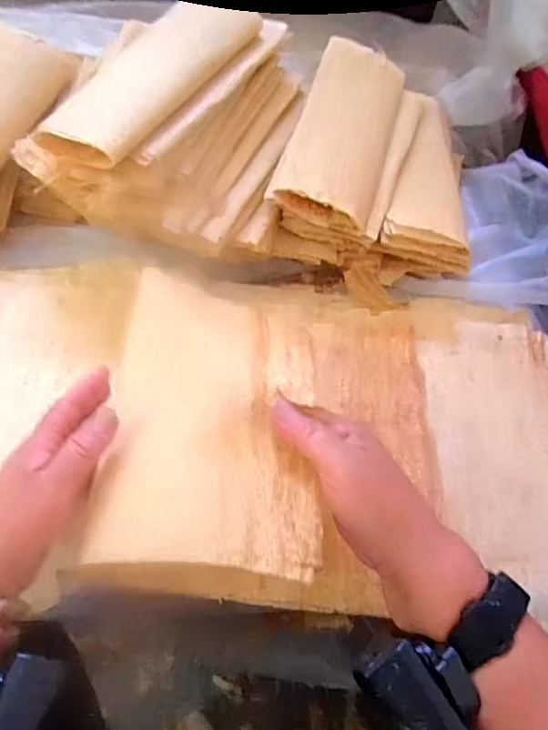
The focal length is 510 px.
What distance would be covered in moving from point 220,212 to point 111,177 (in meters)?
0.10

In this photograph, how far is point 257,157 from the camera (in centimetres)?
53.2

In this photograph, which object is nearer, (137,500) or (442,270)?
(137,500)

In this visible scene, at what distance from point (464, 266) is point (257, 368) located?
32.7cm

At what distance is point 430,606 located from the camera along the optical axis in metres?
0.28

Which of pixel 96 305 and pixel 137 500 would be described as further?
pixel 96 305

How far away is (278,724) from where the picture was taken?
0.76 metres

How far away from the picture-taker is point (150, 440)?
0.35 m

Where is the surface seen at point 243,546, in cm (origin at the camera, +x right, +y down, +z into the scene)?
(-1.8, 10.8, 30.1)

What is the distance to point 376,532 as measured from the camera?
0.29 meters

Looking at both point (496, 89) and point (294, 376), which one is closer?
point (294, 376)

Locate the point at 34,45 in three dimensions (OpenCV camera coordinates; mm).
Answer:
(-272, -363, 576)

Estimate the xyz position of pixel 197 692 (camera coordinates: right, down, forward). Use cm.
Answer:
(-11.2, 48.3, 74.9)

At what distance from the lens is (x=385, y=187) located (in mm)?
563

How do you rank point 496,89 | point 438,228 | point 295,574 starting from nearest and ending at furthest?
point 295,574
point 438,228
point 496,89

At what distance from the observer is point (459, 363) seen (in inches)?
20.63

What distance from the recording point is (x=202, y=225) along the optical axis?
0.48 metres

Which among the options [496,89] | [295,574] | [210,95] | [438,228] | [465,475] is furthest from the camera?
[496,89]

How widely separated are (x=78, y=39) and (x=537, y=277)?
0.68 meters

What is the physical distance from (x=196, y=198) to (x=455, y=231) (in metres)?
0.29

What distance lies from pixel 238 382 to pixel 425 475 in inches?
7.95

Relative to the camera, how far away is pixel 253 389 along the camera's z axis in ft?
1.12

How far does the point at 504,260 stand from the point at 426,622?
1.458 feet
